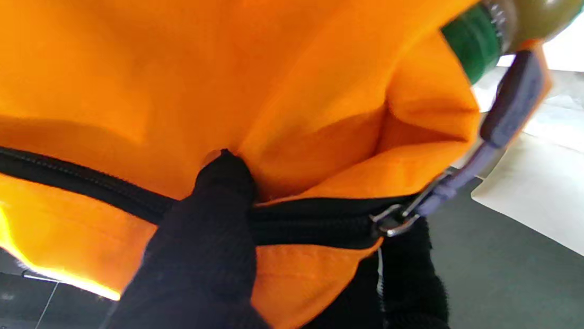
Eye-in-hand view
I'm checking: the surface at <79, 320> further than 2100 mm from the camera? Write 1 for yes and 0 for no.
1
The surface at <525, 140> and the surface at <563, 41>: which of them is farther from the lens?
the surface at <525, 140>
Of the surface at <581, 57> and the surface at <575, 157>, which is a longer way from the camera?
the surface at <575, 157>
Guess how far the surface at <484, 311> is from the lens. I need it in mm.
448 mm
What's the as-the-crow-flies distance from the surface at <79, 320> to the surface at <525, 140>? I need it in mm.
3749 mm
